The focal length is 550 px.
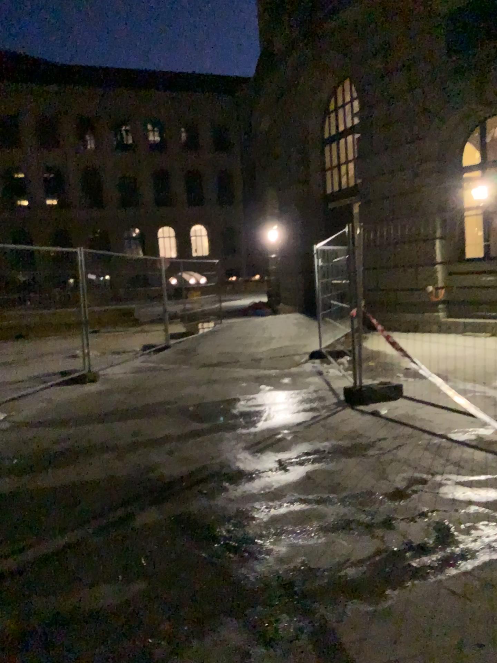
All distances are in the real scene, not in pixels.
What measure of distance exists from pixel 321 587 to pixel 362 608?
0.22 m

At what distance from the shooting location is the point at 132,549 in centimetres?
293

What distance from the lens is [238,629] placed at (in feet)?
7.36

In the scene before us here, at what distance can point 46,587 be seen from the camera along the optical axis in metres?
2.57

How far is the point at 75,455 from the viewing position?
447cm

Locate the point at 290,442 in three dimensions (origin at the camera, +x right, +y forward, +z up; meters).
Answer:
(0.35, 4.60, -0.99)

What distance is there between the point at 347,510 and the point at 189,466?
1.37 m

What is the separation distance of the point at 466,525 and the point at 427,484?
58cm

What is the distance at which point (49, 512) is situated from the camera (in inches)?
135

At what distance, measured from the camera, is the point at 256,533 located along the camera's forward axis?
10.0 ft

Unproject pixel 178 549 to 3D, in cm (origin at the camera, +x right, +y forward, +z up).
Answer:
(-36, 291, -118)

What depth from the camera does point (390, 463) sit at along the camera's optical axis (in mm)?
4000

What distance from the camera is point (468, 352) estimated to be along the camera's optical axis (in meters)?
4.79

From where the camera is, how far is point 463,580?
251 cm

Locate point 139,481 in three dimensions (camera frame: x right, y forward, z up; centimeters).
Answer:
(-76, 389, -111)
